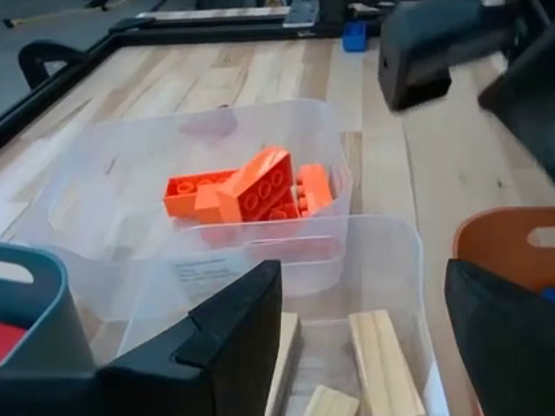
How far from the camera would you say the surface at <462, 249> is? 8.7 in
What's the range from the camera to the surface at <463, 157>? 15.8 in
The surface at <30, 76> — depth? 26.7 in
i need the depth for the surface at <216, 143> 14.7 in
